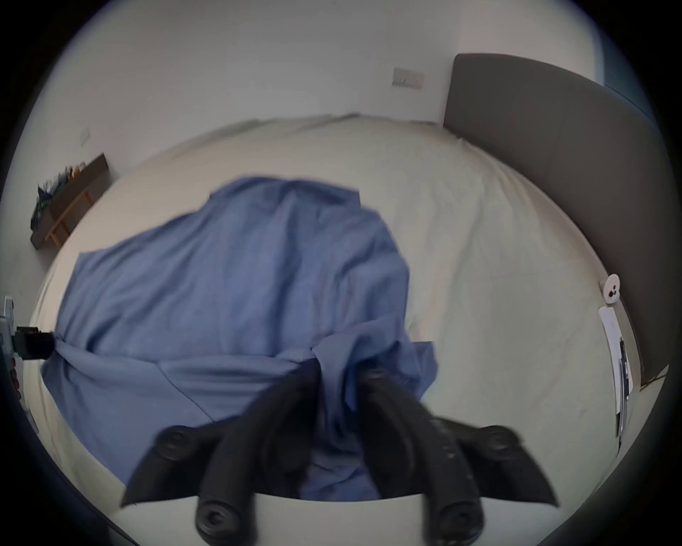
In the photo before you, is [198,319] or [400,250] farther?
[400,250]

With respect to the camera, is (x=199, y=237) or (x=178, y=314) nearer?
(x=178, y=314)

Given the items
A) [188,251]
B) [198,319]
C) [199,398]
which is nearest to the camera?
[199,398]

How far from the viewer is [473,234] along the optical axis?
0.237 metres

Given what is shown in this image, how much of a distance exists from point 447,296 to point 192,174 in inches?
23.22

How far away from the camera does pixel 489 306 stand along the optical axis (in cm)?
16.9

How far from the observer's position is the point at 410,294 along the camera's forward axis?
178 millimetres

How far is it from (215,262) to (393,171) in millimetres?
336

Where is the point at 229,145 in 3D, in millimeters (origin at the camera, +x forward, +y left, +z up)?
(526, 381, 437)

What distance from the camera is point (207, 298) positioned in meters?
0.166

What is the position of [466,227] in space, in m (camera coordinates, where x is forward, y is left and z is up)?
(0.246, -0.177, 0.066)

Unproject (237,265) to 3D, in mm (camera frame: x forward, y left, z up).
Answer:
(186, 104, 9)

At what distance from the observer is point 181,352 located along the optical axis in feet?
0.438

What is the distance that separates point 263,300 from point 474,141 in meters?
1.073

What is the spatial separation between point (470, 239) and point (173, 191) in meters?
0.581

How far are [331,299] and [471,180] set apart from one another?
0.431 metres

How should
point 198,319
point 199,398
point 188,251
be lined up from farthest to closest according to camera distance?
point 188,251
point 198,319
point 199,398

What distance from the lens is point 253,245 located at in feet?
0.648

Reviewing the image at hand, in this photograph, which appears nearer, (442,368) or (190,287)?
(442,368)

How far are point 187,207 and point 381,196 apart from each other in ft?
1.088

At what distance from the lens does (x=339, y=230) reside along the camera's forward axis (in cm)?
21.3

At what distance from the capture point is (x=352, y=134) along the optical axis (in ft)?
1.754

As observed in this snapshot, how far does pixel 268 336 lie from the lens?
14.8cm
